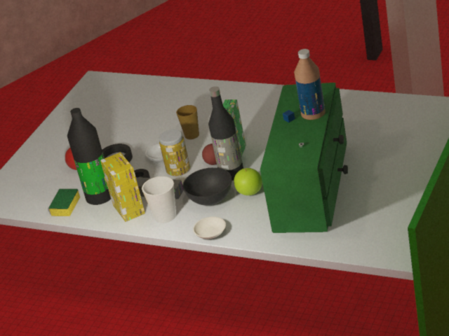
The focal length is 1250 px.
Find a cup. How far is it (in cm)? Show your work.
Location: (161, 198)
Opposite edges: (157, 177), (161, 222)
Apparent span = sqrt((161 - 157)^2 + (222 - 177)^2) = 45 px
Physical span ≈ 13.2 cm
Depth = focal length * physical span / apparent span = 1250 * 13.2 / 45 = 366.7 cm
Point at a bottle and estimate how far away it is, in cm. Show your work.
Location: (88, 158)
Opposite edges: (73, 160), (102, 151)
Apparent span = sqrt((102 - 73)^2 + (160 - 151)^2) = 30 px
Physical span ≈ 8.8 cm
Depth = focal length * physical span / apparent span = 1250 * 8.8 / 30 = 366.7 cm
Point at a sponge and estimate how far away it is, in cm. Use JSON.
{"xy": [64, 202], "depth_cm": 372.1}
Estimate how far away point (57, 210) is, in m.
3.712
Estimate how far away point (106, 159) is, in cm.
362.1
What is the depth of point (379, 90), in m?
5.763
